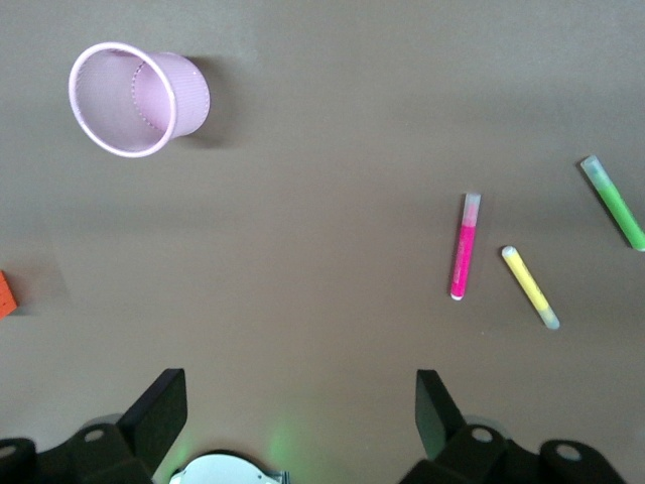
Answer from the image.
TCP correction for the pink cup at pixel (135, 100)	Left 18.8 cm, up 19.2 cm.
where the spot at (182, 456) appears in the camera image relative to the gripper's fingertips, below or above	Below.
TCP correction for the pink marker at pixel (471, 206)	Right 17.1 cm, up 8.3 cm.
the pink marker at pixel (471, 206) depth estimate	43.0 cm.
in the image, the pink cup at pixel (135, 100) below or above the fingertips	Above.
